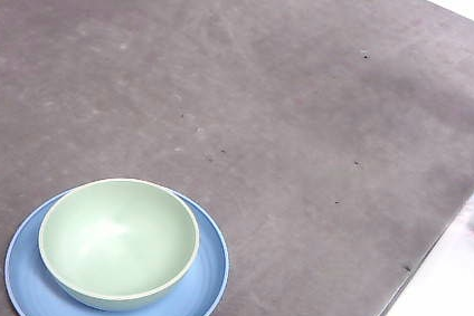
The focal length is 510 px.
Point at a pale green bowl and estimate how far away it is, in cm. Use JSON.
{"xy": [120, 237], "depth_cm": 50.4}
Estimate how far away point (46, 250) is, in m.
0.452
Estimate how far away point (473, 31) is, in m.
0.905
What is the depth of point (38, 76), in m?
0.673
